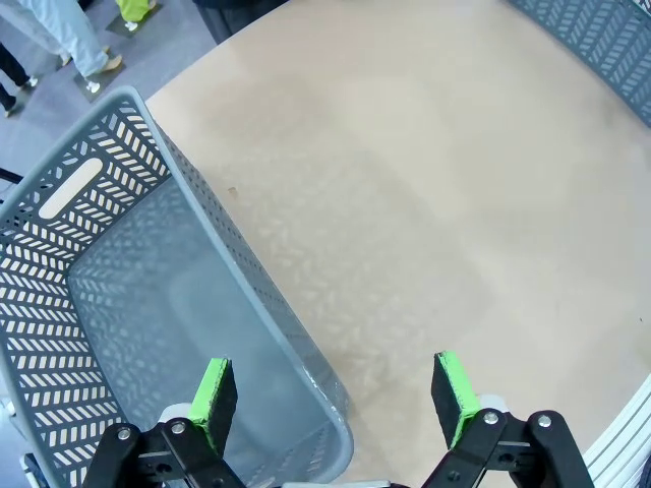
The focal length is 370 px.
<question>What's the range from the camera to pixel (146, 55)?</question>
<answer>Approximately 164.3 centimeters.</answer>
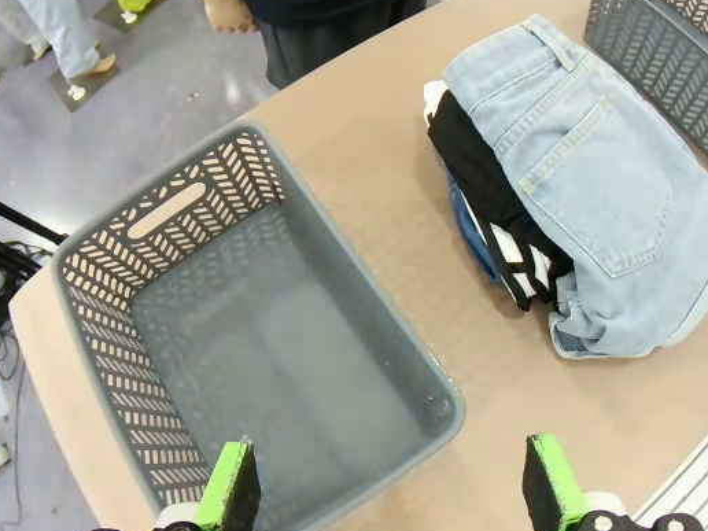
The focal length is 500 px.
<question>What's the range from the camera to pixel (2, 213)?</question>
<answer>Approximately 118.6 centimeters.</answer>
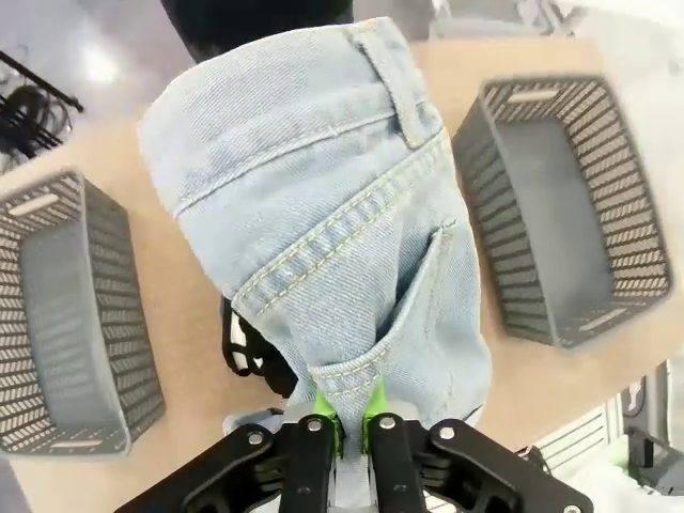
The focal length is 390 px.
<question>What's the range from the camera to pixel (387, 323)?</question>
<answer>Approximately 12.2 centimeters.</answer>
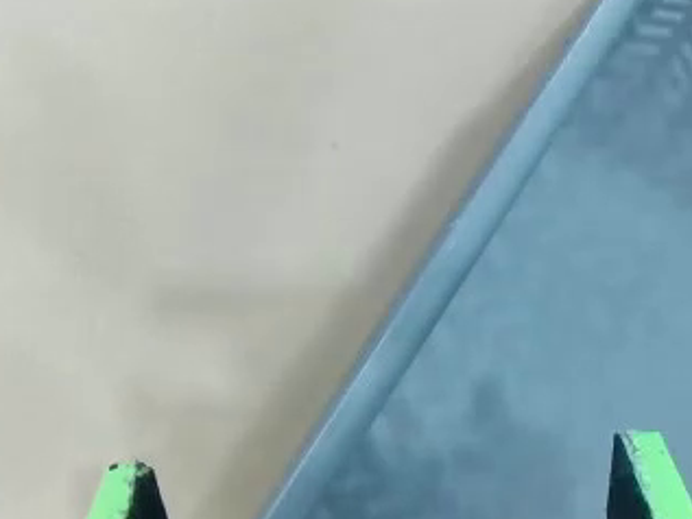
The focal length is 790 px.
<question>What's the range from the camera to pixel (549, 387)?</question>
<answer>Approximately 24.8 centimeters.</answer>
